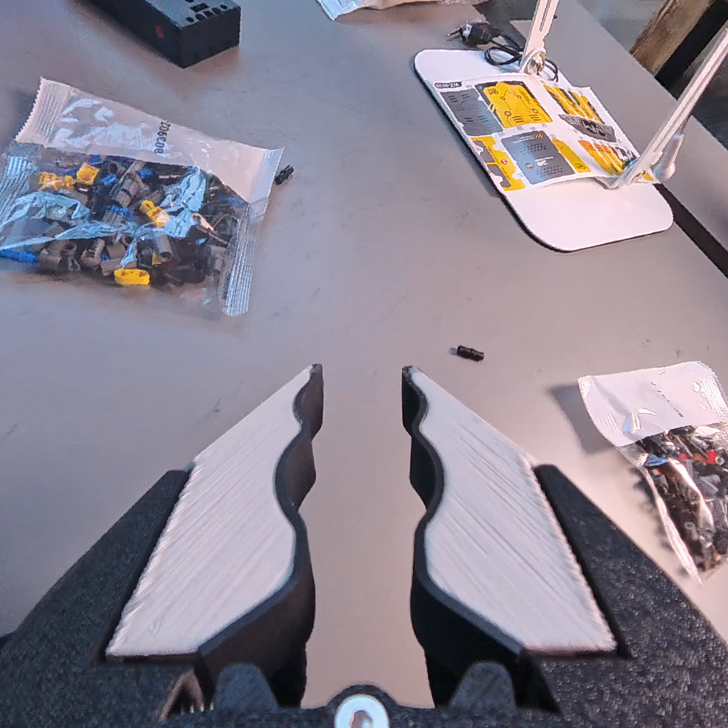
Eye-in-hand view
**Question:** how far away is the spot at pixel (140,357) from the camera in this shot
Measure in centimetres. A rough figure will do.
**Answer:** 23 centimetres

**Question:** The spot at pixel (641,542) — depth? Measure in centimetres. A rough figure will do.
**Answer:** 25 centimetres

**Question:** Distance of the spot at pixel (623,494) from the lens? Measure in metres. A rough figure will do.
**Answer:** 0.26 metres

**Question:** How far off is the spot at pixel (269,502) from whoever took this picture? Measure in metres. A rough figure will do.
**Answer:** 0.08 metres

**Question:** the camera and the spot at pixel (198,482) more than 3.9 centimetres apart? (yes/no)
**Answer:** yes

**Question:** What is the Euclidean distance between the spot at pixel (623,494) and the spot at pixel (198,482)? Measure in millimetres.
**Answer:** 254 millimetres

